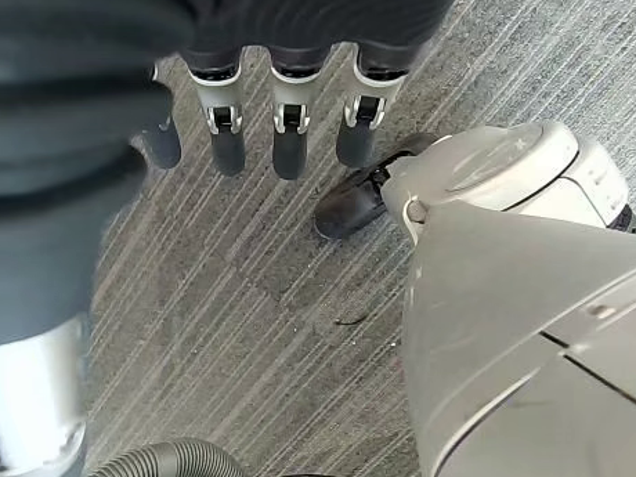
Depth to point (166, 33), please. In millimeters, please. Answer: Around 60 mm.
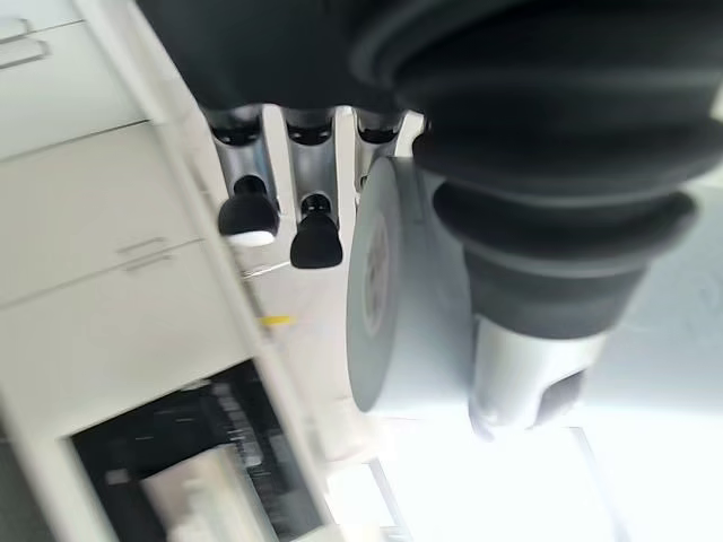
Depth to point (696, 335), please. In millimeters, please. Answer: Around 90 mm.
